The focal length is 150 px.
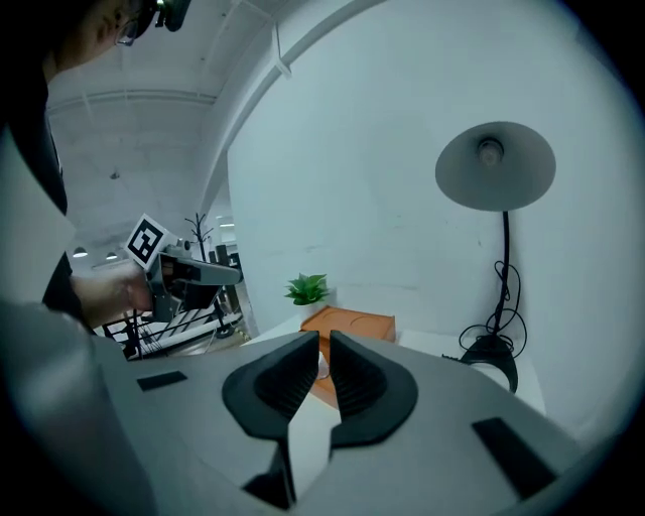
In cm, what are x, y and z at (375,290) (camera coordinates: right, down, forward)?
(17.0, 11.3, 48.6)

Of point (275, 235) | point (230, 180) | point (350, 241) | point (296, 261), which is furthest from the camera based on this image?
point (230, 180)

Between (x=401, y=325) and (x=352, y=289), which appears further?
(x=352, y=289)

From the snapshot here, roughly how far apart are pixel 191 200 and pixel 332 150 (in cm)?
446.2

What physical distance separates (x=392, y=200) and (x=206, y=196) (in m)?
2.88

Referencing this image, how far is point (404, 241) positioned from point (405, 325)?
0.27 metres

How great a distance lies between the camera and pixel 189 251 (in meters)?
0.23

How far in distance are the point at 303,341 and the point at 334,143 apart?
60.3 centimetres

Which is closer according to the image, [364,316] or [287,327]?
[364,316]

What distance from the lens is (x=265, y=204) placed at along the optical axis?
84.1cm

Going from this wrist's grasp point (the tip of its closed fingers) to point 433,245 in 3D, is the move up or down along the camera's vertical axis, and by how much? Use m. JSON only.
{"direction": "up", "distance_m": 0.083}

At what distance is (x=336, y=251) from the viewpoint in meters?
0.57

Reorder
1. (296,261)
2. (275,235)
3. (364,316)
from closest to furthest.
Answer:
(364,316)
(296,261)
(275,235)

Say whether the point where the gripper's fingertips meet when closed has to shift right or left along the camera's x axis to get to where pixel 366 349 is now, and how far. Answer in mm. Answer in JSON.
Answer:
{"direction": "right", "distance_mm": 32}

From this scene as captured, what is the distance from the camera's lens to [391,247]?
428 millimetres

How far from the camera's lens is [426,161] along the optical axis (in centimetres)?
31.3

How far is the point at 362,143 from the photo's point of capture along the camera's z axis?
413mm

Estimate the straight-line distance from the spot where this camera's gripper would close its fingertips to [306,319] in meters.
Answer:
0.39

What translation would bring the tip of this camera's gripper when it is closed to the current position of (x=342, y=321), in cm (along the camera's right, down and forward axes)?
(6.0, 14.3, 32.8)

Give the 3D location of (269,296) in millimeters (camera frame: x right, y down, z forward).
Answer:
(-388, 284, 1027)

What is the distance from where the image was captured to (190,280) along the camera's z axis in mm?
187

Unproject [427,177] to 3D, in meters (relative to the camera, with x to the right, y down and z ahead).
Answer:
(0.267, -0.204, 0.323)

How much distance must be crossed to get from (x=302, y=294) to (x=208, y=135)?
283.2 centimetres

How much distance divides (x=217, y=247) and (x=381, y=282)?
2.55m

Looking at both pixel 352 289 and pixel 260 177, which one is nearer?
pixel 352 289

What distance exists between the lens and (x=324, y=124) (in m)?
0.48

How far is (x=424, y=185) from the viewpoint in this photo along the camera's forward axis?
0.33 meters
